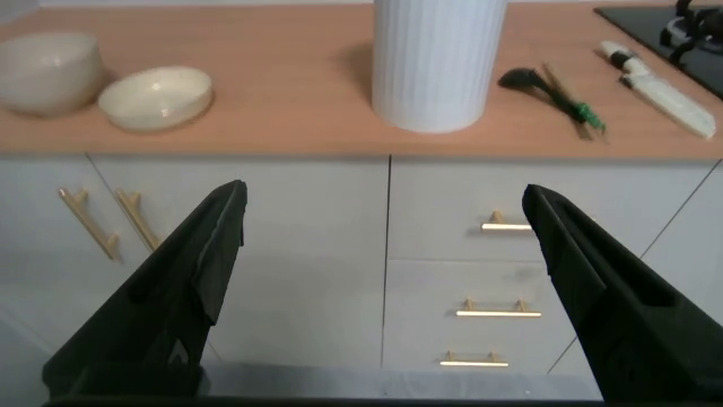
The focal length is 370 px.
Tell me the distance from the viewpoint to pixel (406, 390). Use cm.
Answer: 92.5
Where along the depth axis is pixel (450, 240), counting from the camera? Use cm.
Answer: 56.0
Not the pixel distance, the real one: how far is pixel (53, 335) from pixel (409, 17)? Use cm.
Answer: 100.3
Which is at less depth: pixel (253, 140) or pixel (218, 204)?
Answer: pixel (218, 204)
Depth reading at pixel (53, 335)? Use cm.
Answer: 83.9
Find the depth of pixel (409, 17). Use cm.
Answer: 36.1
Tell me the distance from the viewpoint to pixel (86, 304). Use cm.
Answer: 73.4
